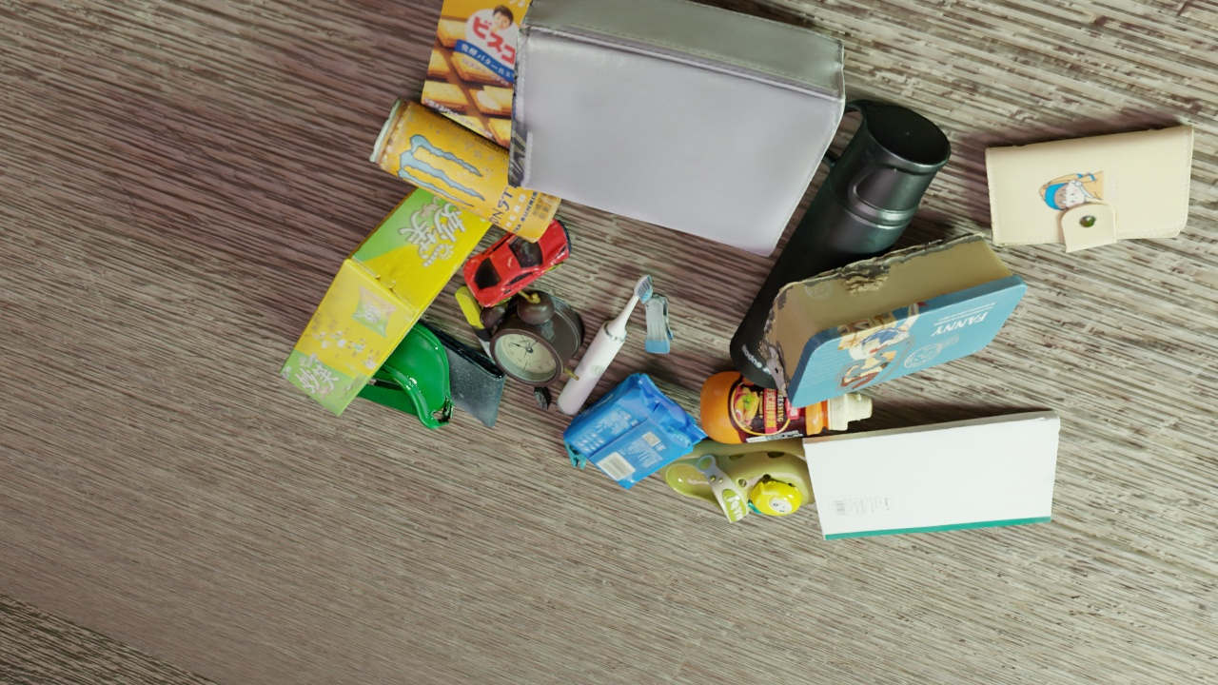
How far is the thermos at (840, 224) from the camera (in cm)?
65.5
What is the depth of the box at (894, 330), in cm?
61.8
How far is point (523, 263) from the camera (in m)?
0.74
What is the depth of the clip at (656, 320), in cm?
79.1
